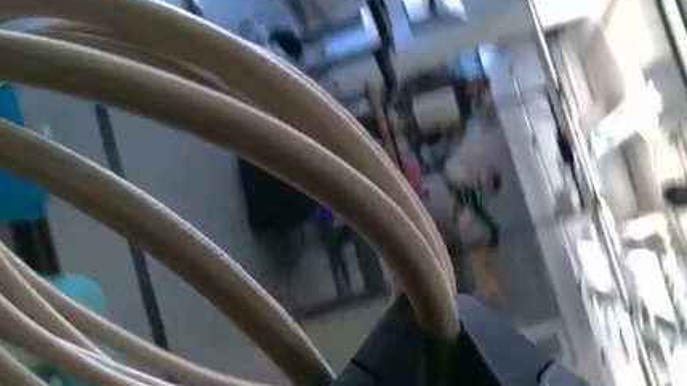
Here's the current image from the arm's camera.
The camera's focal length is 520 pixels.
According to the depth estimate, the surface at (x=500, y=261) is 4.2 meters from the camera.
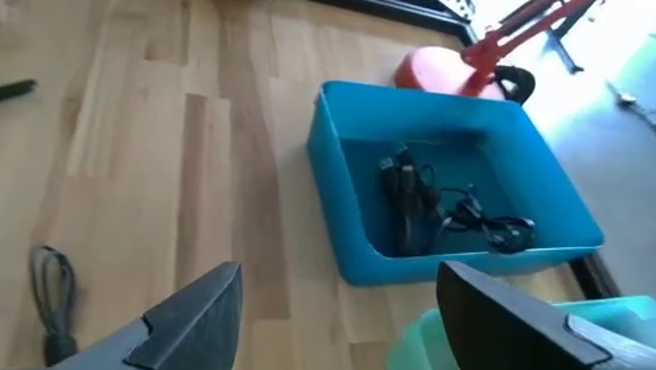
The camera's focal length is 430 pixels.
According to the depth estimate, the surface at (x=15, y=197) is 0.3 meters from the camera.
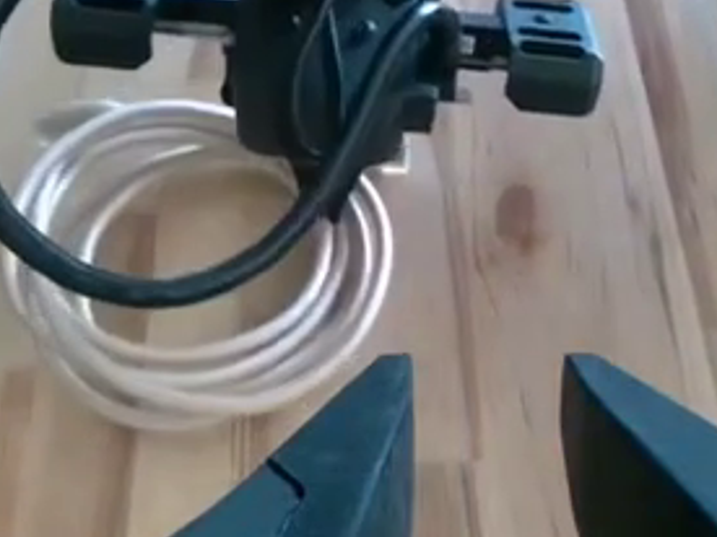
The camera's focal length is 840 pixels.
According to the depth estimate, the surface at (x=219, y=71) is 0.4 meters from the camera.
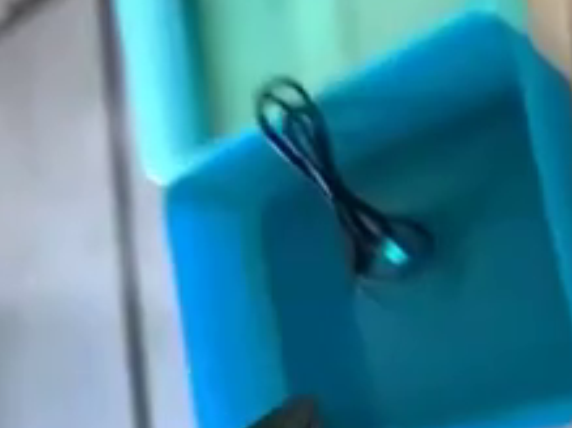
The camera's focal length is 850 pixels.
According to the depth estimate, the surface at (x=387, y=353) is 0.5 meters from the camera.
